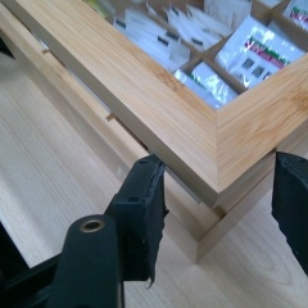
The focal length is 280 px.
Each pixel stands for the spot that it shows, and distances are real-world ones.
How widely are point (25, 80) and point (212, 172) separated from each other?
0.808ft

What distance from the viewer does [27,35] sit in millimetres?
192

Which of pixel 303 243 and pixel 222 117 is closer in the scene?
pixel 303 243

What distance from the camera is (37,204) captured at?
0.709 feet

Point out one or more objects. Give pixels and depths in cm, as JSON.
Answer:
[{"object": "framed lid", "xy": [136, 82], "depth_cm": 10.8}]

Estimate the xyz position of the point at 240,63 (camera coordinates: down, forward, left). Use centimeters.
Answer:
(-5.9, 17.4, -5.6)

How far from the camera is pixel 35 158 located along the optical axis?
23.6 centimetres

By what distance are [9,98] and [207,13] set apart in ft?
0.617

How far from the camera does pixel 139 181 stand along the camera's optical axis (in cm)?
8.3

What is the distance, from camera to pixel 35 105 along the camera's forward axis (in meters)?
0.262

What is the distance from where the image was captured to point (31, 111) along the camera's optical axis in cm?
25.9

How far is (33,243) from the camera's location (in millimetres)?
203

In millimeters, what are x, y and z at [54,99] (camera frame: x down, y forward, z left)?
(-42, 227, 75)

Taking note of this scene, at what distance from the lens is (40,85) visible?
0.245 m

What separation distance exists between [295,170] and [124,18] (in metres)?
0.163

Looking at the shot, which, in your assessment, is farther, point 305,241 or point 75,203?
point 75,203

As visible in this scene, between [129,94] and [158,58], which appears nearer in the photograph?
[129,94]

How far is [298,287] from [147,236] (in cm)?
14.9
